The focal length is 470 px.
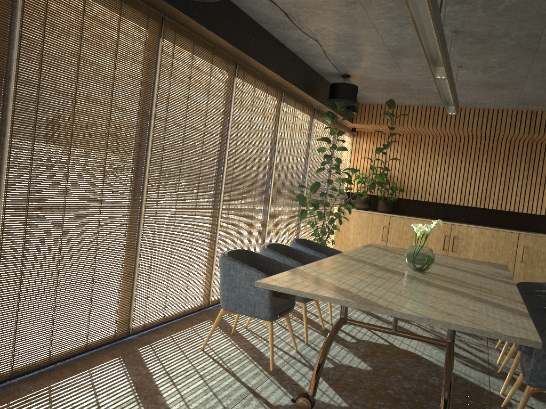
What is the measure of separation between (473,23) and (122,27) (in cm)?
342

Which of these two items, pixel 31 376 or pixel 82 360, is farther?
pixel 82 360

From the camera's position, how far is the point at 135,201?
436 cm

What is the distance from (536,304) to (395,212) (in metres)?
6.22

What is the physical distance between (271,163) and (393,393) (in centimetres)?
389

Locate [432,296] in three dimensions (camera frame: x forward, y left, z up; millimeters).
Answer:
(3609, -1219, -702)

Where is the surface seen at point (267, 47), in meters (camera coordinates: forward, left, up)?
(5.89, 0.06, 1.96)

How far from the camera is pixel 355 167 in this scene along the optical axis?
1099 cm

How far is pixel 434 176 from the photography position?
10283 mm

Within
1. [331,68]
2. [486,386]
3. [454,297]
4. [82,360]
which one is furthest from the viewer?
[331,68]

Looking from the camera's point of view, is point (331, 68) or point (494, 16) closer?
point (494, 16)

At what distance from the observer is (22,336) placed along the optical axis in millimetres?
3431

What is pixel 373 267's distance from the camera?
468 cm

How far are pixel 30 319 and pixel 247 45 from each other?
142 inches

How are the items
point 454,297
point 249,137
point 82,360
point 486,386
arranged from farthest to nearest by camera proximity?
point 249,137 → point 486,386 → point 82,360 → point 454,297

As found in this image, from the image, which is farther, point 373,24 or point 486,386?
point 373,24

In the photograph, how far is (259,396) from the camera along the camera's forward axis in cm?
364

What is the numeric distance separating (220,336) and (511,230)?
6814 millimetres

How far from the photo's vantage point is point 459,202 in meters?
10.1

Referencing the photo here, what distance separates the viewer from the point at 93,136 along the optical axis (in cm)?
380

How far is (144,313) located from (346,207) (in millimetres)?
5089

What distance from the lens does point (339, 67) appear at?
7.14m

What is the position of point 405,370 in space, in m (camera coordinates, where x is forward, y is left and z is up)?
(4.54, -1.27, -1.60)
